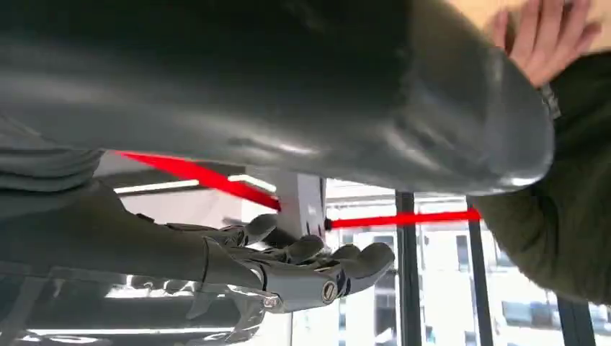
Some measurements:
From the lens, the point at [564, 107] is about 26.9 in away.
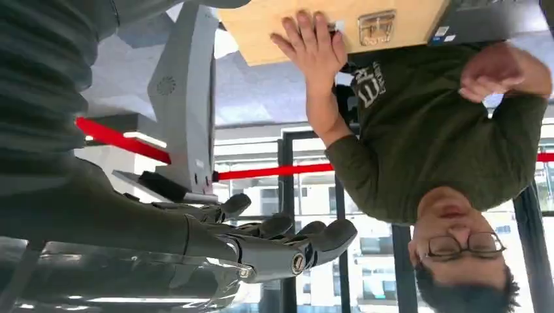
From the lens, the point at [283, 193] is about 142.5 in away.
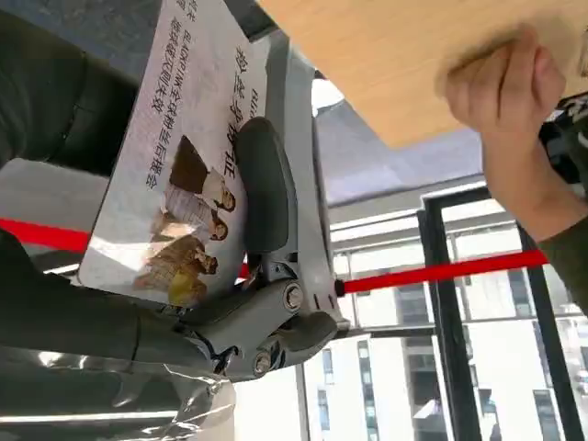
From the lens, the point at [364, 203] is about 137.4 in away.
